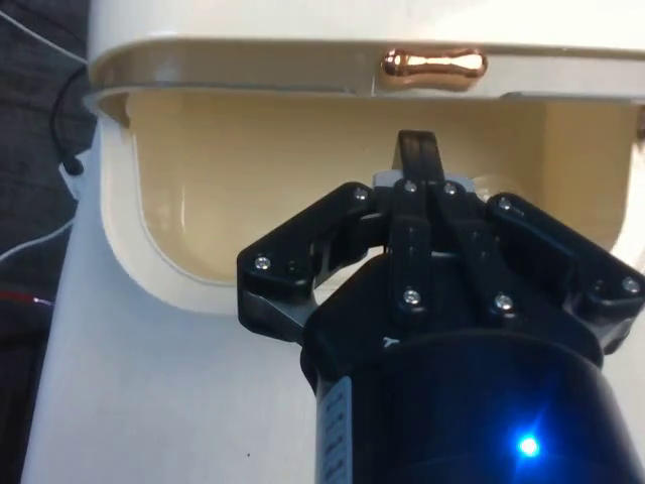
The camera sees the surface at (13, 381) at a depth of 47.6 inches.
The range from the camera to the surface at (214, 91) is 10.5 inches.
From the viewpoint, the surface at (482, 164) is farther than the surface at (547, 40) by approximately 10.5 inches.
